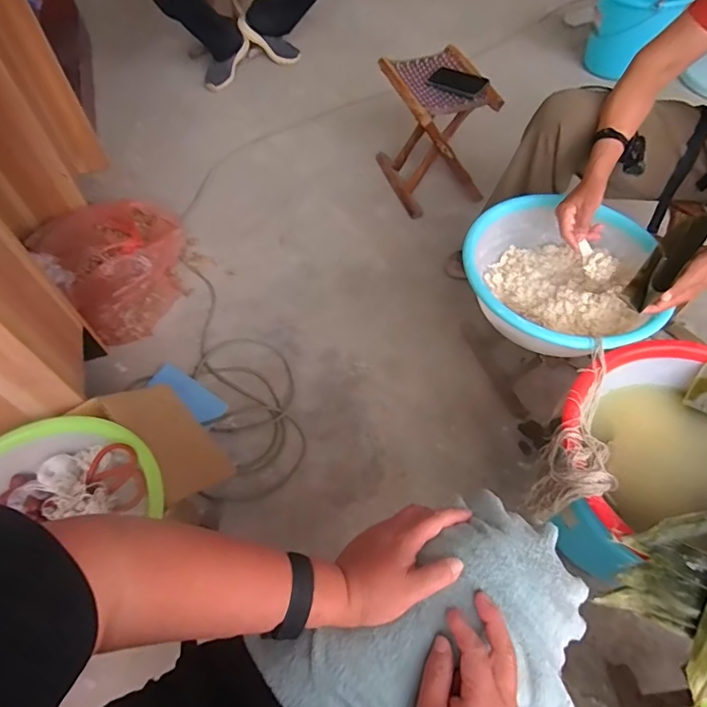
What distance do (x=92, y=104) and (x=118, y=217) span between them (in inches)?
40.89

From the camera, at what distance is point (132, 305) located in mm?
1266

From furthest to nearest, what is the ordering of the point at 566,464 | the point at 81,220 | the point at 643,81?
the point at 81,220 > the point at 643,81 > the point at 566,464

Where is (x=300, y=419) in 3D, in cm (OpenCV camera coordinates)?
(-12.3, 15.4, 108.8)

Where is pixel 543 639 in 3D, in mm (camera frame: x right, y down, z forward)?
(170, 256, 417)

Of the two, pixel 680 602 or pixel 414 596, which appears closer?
pixel 414 596

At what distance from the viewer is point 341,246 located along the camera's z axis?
4.697 ft

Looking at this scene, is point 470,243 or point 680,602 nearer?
point 680,602

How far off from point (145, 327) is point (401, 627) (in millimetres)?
1104

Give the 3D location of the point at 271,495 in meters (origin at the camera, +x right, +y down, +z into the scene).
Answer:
(-0.179, 0.308, 1.016)

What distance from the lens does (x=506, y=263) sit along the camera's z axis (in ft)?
3.269

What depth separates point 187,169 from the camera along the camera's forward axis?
70.14 inches

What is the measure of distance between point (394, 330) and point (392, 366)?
117 mm

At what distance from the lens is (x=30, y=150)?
1.528 metres

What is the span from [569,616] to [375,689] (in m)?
0.192

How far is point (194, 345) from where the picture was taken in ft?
4.079

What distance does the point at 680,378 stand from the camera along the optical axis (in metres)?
0.762

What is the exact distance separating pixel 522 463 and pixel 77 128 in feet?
5.990

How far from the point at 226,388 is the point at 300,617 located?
0.820 meters

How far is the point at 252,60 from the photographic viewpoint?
2233 mm

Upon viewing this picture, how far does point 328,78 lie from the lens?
2229 mm

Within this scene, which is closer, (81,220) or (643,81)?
(643,81)

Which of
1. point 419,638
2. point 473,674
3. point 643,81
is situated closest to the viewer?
point 473,674
